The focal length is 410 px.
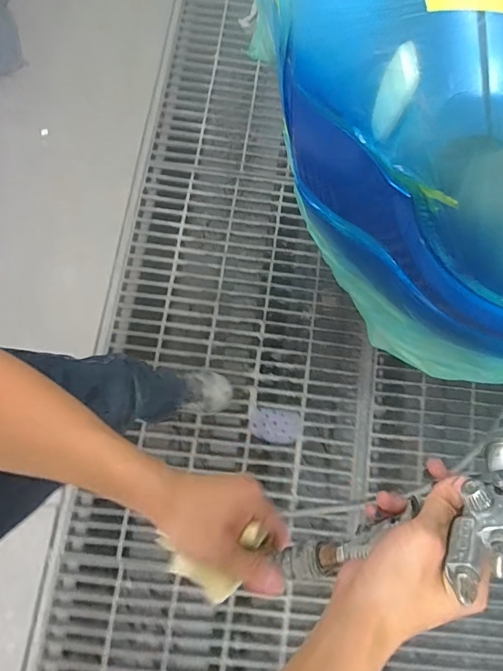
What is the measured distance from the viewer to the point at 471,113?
344 millimetres

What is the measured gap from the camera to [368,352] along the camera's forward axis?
4.073 ft

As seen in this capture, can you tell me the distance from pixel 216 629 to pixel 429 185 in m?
1.231

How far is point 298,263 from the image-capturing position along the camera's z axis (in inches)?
49.16

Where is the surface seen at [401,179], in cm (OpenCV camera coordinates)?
(20.0, -20.9, 48.4)

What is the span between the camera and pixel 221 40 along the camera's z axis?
1263 mm

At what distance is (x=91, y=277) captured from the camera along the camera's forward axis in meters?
1.327

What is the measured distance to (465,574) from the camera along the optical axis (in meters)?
0.299

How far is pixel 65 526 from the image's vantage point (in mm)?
1293

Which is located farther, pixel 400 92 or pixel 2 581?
pixel 2 581

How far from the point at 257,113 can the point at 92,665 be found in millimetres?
1597

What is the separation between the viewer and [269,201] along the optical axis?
126.0cm

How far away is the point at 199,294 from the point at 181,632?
2.825ft

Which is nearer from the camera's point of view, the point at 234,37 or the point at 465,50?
the point at 465,50

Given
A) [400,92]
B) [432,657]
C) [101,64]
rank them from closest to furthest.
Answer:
[400,92] → [432,657] → [101,64]

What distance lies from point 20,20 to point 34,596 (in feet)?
5.680

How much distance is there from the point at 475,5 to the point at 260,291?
98.5 centimetres

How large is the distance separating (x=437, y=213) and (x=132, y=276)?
1001 mm

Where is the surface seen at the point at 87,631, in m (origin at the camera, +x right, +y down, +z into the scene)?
(-0.392, 0.710, 1.288)

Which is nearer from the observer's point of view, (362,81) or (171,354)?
(362,81)

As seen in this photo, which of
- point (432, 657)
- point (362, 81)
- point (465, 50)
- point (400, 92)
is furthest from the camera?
point (432, 657)

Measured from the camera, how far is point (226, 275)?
4.157 ft

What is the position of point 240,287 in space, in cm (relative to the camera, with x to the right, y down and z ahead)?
(-2.3, -16.9, 126.5)
